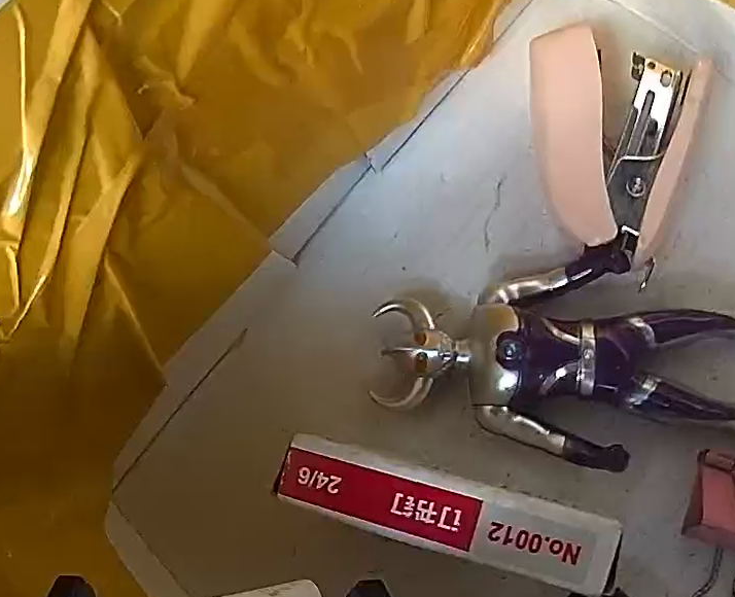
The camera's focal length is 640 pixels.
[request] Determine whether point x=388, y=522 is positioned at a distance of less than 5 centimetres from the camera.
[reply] nope
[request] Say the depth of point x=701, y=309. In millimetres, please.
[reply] approx. 144 millimetres
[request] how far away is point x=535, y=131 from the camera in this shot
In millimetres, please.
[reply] approx. 149 millimetres
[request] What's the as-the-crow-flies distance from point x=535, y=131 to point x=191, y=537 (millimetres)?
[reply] approx. 139 millimetres
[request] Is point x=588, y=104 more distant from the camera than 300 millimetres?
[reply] nope
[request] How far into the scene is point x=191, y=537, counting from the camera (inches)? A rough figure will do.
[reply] approx. 6 inches
